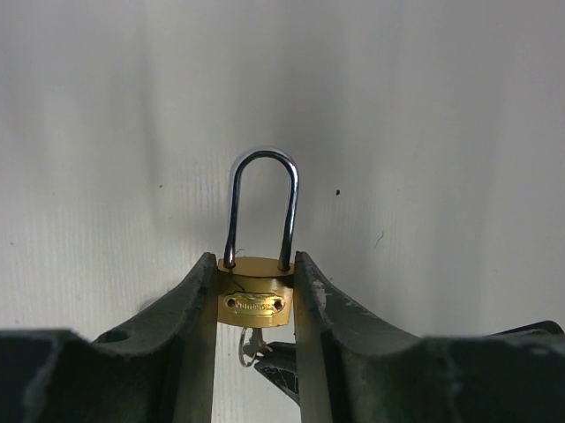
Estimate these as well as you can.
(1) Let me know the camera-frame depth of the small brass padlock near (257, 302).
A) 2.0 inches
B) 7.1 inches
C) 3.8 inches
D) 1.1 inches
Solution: C
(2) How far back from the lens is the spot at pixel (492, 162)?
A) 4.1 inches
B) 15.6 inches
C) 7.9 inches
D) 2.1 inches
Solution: B
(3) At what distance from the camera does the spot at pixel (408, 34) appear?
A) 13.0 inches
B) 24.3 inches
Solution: A
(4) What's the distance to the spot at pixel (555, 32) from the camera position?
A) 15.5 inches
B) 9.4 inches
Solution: A
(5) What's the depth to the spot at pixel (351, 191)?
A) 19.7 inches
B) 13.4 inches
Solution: B
